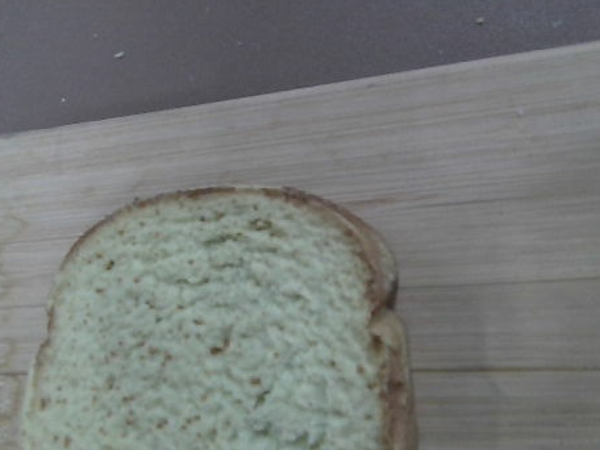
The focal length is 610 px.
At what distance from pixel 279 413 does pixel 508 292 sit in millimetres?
70

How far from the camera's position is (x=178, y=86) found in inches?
8.77

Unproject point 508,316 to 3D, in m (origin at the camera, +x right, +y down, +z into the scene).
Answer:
(0.056, 0.025, 0.164)

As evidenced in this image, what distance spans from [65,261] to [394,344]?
104mm

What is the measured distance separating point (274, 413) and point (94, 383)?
56mm

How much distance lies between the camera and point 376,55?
20.0 centimetres

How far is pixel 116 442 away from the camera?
0.169 metres

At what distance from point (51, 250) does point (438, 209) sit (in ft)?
0.428

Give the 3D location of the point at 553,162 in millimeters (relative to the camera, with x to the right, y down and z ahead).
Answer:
(69, -17, 167)

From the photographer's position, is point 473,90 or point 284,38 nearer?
point 473,90

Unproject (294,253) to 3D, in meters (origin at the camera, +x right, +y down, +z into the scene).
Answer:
(-0.002, 0.008, 0.164)

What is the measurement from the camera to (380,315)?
0.157 meters

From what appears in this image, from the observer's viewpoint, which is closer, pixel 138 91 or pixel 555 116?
pixel 555 116

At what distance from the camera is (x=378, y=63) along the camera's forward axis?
199 mm

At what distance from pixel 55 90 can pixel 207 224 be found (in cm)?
11.1

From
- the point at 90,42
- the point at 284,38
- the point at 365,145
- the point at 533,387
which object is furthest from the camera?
the point at 90,42

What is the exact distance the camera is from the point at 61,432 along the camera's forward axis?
176mm

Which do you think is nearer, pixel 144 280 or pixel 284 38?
pixel 144 280

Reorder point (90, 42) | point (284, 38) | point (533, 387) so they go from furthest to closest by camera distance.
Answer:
1. point (90, 42)
2. point (284, 38)
3. point (533, 387)

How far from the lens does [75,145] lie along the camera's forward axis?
0.704 ft

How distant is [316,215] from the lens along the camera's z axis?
6.45 inches

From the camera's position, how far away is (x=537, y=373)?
0.160 metres
